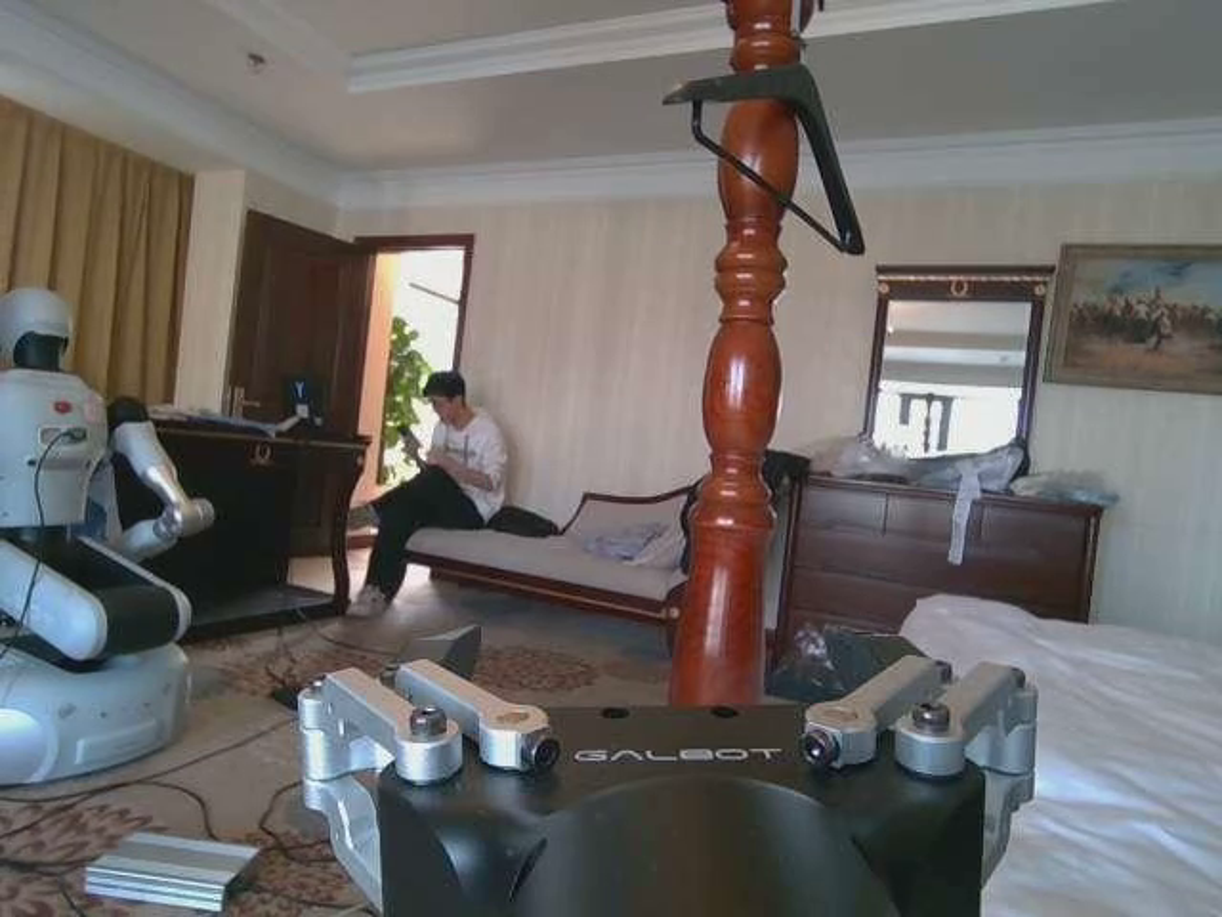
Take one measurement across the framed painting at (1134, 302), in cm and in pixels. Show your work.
Actual size ~ 60.0 cm
Opposite edges: (1133, 387), (1135, 248)
Apparent size = sqrt((1135 - 1133)**2 + (387 - 248)**2) = 139 px
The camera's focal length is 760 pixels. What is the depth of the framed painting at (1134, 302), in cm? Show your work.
Distance from the camera = focal length * actual size / apparent size = 760 * 60.0 / 139 = 328.1 cm
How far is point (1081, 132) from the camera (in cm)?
328.3
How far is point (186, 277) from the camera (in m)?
4.56
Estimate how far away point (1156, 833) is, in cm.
59.5
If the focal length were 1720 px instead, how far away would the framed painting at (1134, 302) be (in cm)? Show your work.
Distance from the camera = focal length * actual size / apparent size = 1720 * 60.0 / 139 = 742.4 cm
